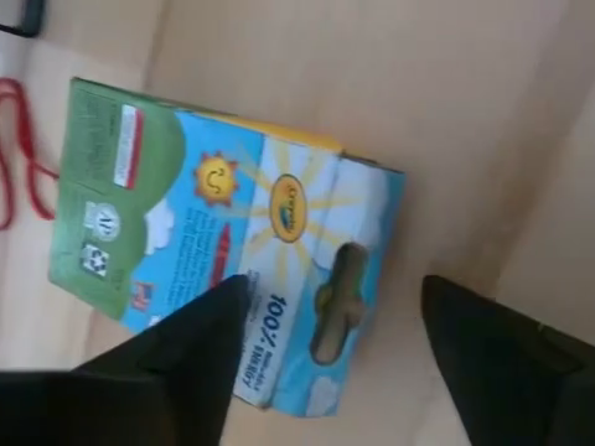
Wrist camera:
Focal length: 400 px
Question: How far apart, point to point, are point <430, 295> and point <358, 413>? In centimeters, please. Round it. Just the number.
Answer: 5

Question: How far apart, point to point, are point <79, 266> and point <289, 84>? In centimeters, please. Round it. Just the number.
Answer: 9

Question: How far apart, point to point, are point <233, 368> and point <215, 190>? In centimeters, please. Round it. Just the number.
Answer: 4

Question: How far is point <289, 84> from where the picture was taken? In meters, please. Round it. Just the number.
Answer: 0.12

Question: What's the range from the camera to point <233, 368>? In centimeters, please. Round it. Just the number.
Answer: 9

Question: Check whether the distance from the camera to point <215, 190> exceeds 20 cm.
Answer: No

